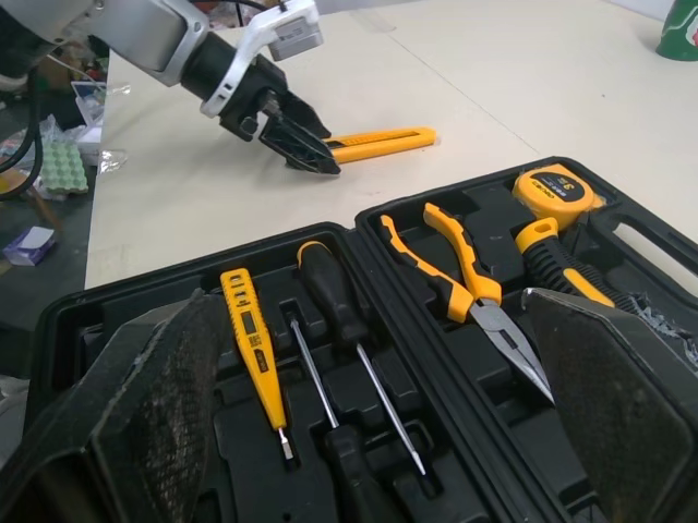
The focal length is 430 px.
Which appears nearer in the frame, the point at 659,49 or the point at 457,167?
the point at 457,167

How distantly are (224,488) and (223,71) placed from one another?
28.3cm

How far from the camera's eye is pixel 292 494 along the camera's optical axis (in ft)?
0.597

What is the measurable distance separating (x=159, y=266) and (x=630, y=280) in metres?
0.304

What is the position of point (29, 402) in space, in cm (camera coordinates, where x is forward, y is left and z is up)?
(20.3, 15.4, -6.6)

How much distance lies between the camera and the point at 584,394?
77 millimetres

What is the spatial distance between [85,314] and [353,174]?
0.228m

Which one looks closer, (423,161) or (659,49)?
(423,161)

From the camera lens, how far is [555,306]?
87 millimetres

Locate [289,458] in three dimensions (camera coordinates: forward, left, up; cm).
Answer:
(19.3, 2.8, -8.7)

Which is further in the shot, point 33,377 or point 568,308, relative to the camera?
point 33,377

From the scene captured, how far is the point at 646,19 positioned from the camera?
611 millimetres

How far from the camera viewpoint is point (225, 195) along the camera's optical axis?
1.178 feet

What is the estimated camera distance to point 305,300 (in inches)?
10.04

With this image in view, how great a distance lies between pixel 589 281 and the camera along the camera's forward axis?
245mm

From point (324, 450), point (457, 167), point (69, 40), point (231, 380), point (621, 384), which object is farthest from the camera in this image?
point (457, 167)

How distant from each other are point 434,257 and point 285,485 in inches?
6.11

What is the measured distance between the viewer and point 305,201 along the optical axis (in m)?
0.348

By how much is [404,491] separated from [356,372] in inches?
2.39

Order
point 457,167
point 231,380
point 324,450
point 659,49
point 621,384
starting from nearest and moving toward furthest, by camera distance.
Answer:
1. point 621,384
2. point 324,450
3. point 231,380
4. point 457,167
5. point 659,49

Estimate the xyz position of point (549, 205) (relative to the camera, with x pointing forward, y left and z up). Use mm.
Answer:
(286, -132, 39)

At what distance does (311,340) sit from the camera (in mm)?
240

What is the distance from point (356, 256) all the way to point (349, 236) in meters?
0.020
